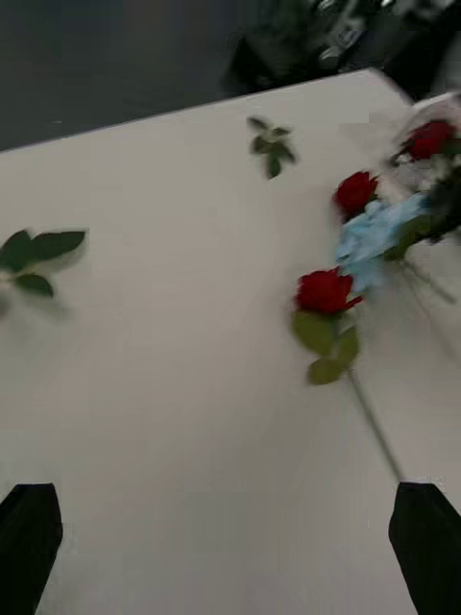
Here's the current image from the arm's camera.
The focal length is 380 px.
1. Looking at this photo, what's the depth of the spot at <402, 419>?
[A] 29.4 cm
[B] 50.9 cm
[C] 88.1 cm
B
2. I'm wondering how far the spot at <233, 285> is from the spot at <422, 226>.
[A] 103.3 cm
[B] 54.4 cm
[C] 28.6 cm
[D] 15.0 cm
C
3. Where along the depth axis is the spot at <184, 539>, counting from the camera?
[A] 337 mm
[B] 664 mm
A
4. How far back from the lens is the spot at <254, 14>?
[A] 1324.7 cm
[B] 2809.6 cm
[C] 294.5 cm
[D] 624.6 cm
C
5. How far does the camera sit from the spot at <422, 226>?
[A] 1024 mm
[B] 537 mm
B
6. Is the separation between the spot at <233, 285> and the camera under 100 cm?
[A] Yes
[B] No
A
